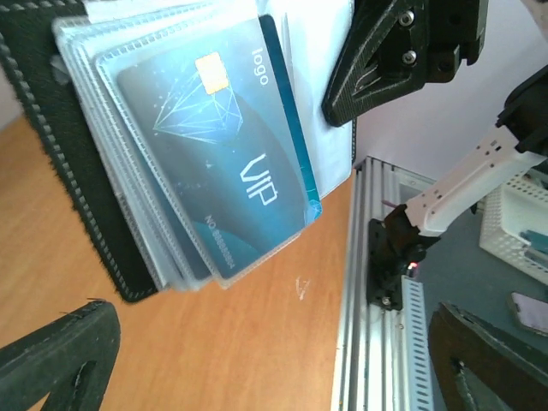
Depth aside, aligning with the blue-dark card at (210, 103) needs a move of 0.020 m to the left and 0.055 m up.
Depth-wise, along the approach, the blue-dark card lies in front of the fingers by 0.034 m.
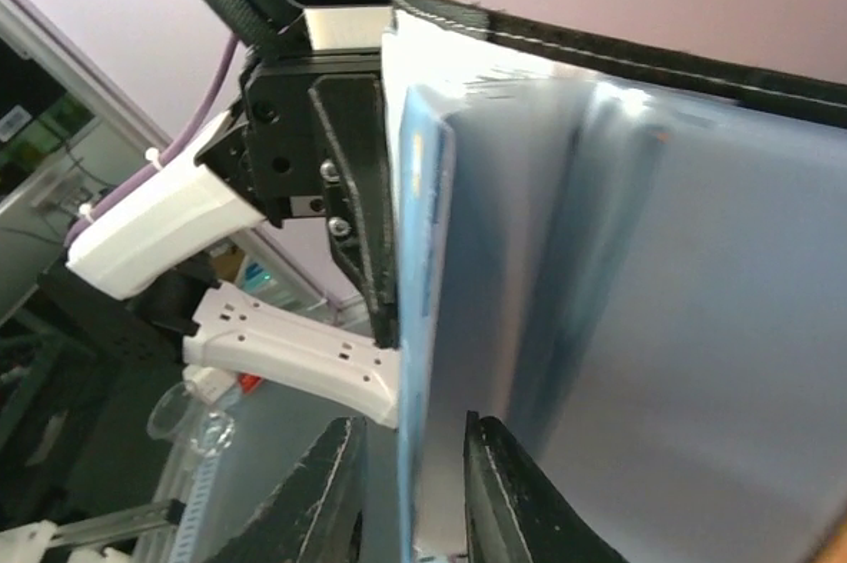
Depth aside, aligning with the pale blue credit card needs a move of 0.001 m to the right and 0.050 m up.
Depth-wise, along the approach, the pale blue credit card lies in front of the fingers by 0.009 m.
